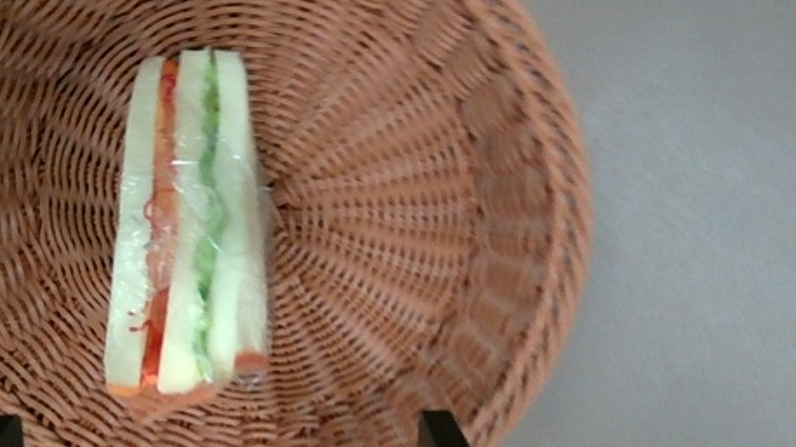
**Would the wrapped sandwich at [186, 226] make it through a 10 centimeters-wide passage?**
yes

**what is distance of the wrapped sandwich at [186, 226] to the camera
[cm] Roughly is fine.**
Its depth is about 24 centimeters.

